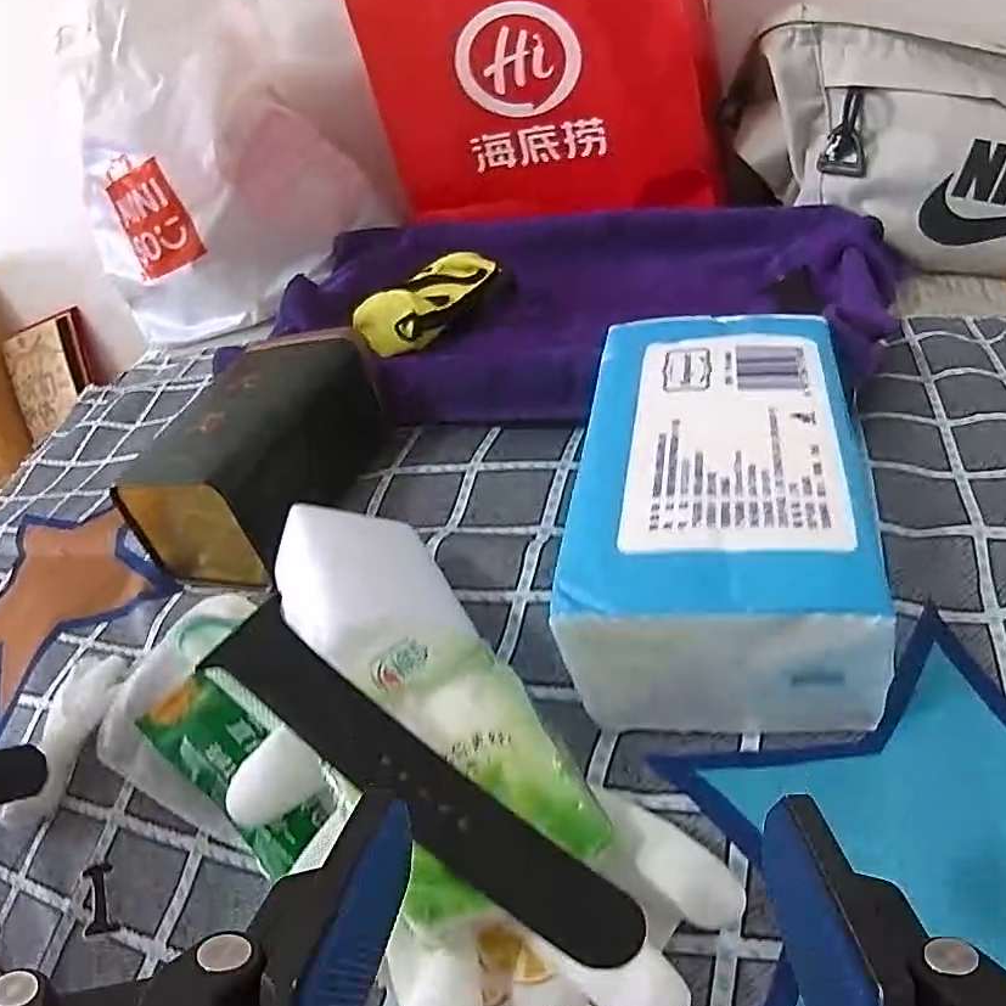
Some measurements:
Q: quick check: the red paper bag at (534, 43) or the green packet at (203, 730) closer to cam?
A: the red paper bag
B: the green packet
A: B: the green packet
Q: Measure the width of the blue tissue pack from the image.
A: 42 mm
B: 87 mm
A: B: 87 mm
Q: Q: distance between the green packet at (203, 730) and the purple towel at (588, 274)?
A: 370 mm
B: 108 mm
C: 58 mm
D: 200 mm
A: A: 370 mm
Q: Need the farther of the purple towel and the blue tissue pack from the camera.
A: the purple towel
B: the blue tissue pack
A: A: the purple towel
